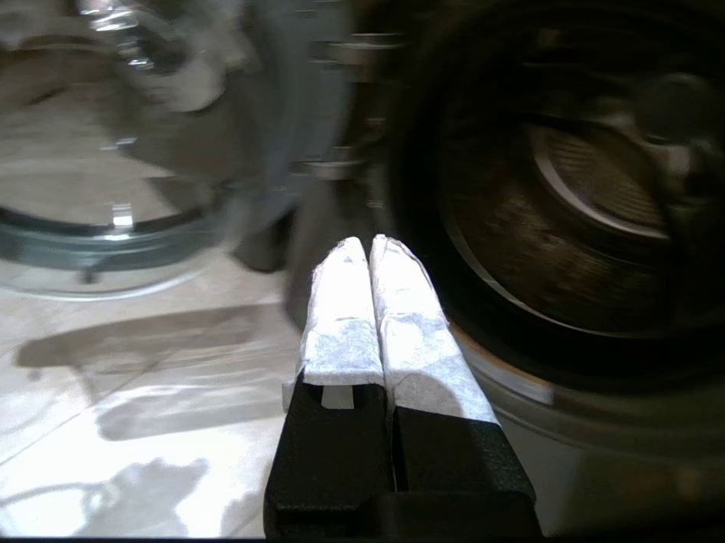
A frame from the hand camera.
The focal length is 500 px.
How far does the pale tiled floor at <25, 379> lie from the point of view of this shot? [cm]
~82.1 centimeters
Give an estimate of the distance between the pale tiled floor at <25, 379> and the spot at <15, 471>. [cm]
~15.4 centimeters
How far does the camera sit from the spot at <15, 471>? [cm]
~74.5 centimeters
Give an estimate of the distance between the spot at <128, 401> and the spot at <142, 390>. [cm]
~2.8 centimeters
